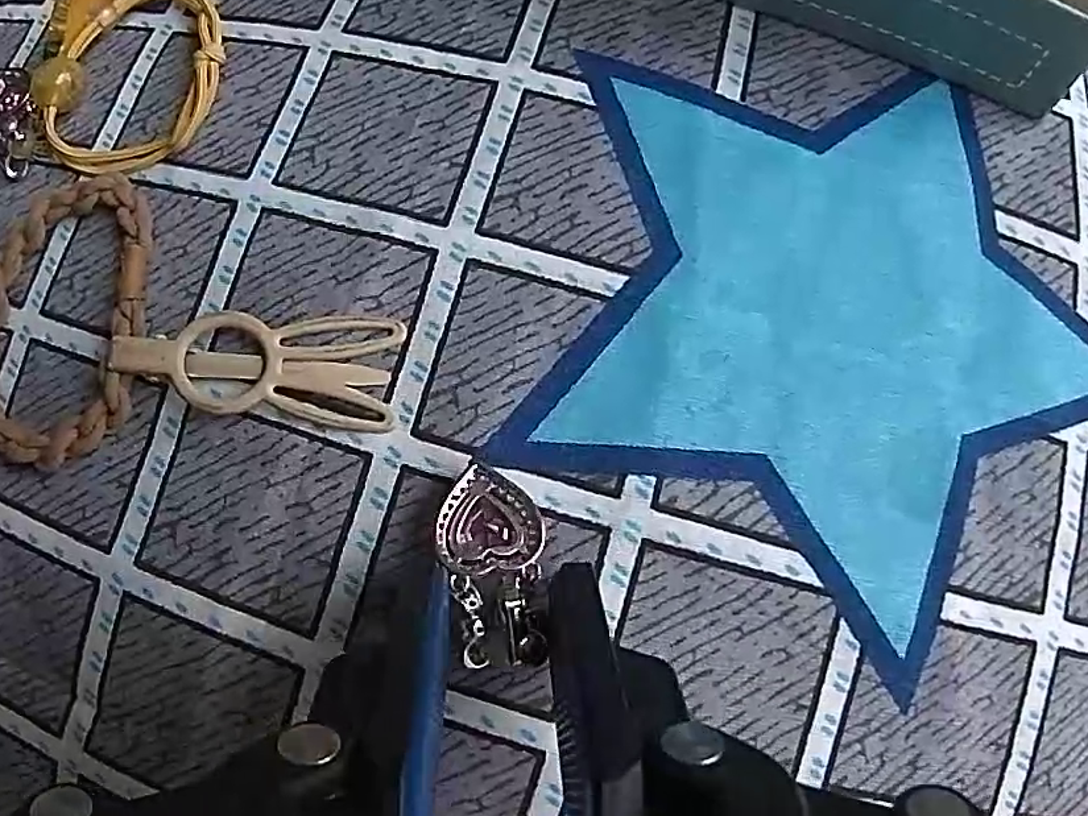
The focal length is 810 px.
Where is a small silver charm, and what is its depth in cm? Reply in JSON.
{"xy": [488, 531], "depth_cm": 13.3}
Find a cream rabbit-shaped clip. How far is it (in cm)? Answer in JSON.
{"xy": [313, 382], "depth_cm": 14.2}
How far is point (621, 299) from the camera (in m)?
0.14
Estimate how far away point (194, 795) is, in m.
0.07
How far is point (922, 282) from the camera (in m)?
0.14
